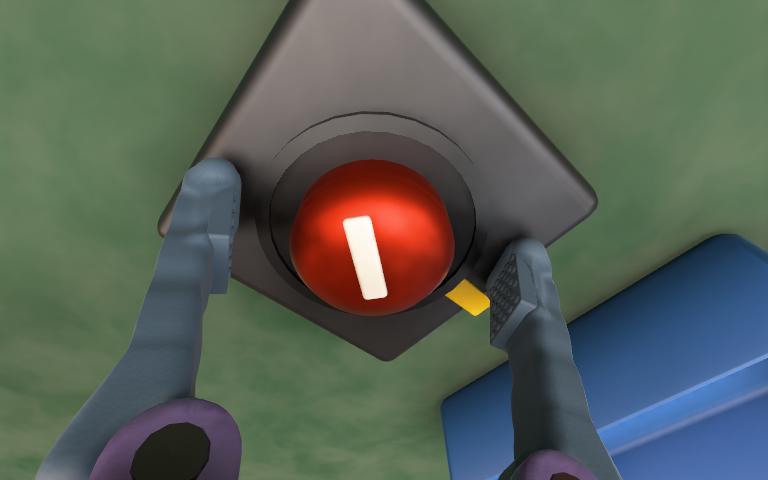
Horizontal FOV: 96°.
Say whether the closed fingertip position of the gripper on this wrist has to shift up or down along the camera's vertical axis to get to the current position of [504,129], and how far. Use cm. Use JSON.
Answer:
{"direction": "up", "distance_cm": 3.3}

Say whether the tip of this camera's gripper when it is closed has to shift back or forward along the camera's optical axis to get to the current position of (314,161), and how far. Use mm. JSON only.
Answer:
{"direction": "back", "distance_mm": 20}

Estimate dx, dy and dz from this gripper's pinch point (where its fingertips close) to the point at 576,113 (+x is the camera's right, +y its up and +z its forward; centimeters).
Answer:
(8.1, 4.8, 0.6)

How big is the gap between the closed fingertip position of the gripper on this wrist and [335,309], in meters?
0.041

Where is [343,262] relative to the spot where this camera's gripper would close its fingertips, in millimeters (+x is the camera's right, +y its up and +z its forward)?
(-10, -11, -28)

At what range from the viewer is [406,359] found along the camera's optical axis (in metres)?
0.227

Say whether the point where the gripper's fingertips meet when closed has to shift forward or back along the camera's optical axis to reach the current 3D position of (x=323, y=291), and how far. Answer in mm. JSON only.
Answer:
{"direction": "back", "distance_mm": 18}

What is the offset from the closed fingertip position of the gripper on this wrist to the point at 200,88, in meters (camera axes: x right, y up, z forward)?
(-0.068, 0.055, 0.000)

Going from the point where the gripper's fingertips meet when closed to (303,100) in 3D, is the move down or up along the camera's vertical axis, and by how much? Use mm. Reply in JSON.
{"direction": "up", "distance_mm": 40}

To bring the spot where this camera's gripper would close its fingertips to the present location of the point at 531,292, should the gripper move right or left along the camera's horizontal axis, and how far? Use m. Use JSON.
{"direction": "right", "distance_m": 0.050}

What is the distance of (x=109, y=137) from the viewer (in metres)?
0.146

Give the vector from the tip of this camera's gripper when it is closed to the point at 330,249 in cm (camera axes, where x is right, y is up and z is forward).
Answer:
(-1.3, -0.7, -2.9)

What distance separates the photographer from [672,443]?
26.0 cm

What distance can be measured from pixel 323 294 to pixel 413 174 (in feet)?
0.165

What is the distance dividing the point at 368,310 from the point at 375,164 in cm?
5.0

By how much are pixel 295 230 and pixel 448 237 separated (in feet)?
0.161

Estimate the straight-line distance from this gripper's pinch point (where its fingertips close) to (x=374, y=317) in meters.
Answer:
0.048

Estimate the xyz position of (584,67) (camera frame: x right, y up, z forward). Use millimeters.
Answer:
(76, 65, 133)

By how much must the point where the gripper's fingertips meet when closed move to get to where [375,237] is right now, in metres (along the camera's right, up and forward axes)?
(0.000, -0.003, -0.033)

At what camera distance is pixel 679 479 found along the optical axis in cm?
24.7
